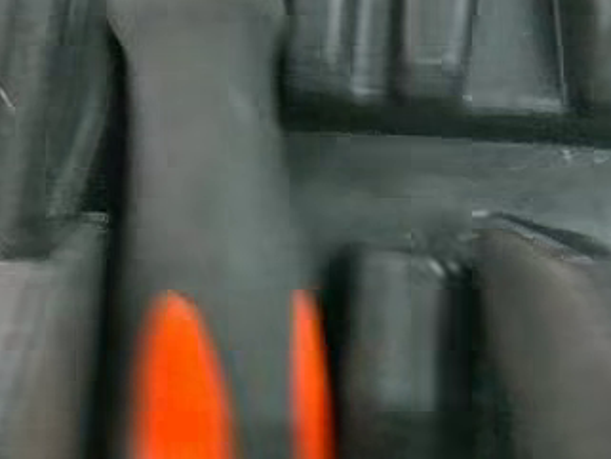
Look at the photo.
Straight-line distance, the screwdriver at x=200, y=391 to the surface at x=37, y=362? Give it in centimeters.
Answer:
approximately 2.3 centimetres
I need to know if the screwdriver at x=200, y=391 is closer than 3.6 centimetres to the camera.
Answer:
no
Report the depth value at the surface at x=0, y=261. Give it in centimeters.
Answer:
approximately 8.7 centimetres
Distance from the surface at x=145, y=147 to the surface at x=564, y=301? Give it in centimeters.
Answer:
approximately 5.4 centimetres
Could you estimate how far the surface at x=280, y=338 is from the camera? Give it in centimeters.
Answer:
approximately 9.0 centimetres
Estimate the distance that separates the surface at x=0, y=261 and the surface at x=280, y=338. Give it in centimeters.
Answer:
approximately 3.5 centimetres
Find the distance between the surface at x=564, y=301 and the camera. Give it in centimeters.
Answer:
approximately 8.4 centimetres
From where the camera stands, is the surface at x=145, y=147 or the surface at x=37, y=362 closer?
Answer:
the surface at x=37, y=362
